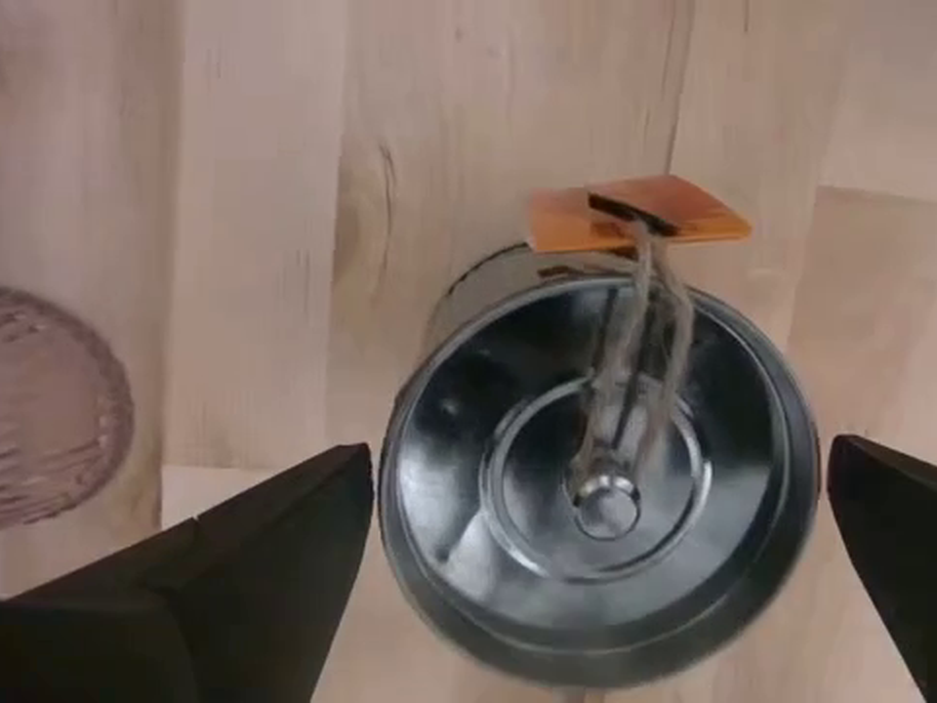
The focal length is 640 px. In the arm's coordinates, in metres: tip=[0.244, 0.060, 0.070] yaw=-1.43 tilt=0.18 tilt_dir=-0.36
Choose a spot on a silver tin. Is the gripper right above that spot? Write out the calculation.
Silver tin: pixel (600, 487)
Spot straight below the gripper: (607, 463)
Gap right in the image ≈ -0.001 m
Gap up in the image ≈ -0.003 m
Image right, in the arm's axes = (cos(yaw), sin(yaw)) = (cos(-1.43), sin(-1.43)) = (0.140, -0.990)
Image up, in the arm's axes = (-sin(yaw), cos(yaw)) = (0.990, 0.140)
Move = gap right × image right + gap up × image up = -0.001 × (0.140, -0.990) + (-0.003) × (0.990, 0.140) = (-0.003, 0.001) m
New position = tip + move = (0.244, 0.060) + (-0.003, 0.001) = (0.241, 0.061) m
Length of the move = √((-0.003)² + 0.001²) = 0.003 m
Lined up (within 0.02 m)? 0.003 < 0.02, so yes
